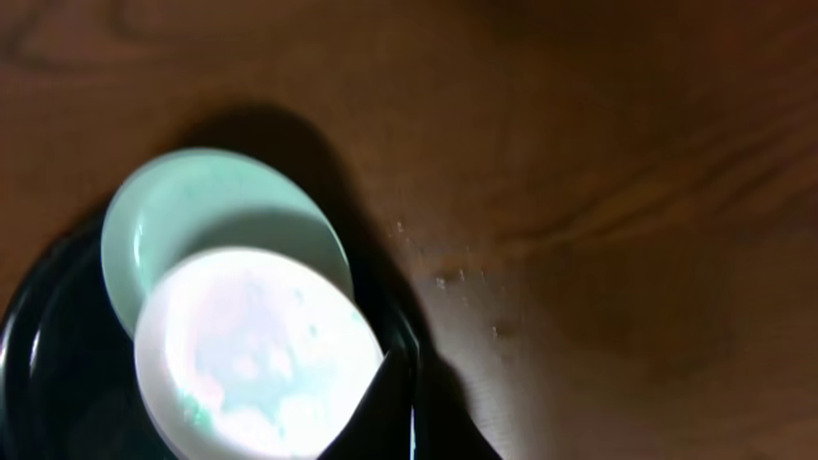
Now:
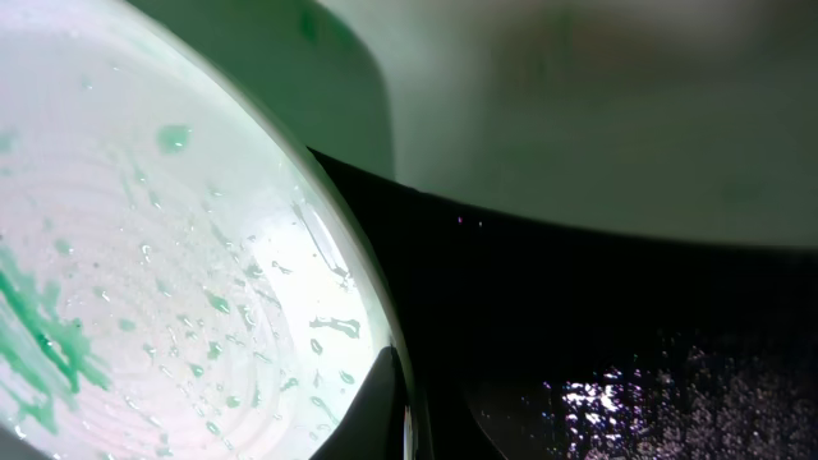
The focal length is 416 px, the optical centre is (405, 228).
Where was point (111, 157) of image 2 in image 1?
[212, 421]
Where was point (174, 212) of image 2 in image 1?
[237, 433]
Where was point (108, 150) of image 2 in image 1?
[211, 419]
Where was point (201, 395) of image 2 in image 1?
out of view
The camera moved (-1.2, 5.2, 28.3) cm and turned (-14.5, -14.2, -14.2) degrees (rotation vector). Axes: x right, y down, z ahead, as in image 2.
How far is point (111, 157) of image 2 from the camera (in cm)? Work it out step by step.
Same point in image 1: (212, 421)
Lens distortion: small
Without the rotation = (212, 421) rotated by (14.5, 14.2, 14.2) degrees = (311, 262)
Parallax in x = 311 - 111 = 200 px
Pixels from centre = 311 - 405 = -94 px
Depth = (focal length * move right - pixels from centre * move ahead) / parallax = (416 * (-1.2) - (-94) * 28.3) / 200 = (-499.2 - (-2660.2)) / 200 = 2161 / 200 = 10.8 cm
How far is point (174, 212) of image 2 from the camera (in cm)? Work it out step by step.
Same point in image 1: (237, 433)
Lens distortion: small
Without the rotation = (237, 433) rotated by (14.5, 14.2, 14.2) degrees = (329, 278)
Parallax in x = 329 - 174 = 155 px
Pixels from centre = 329 - 405 = -76 px
Depth = (focal length * move right - pixels from centre * move ahead) / parallax = (416 * (-1.2) - (-76) * 28.3) / 155 = (-499.2 - (-2150.8)) / 155 = 1651.6 / 155 = 10.7 cm
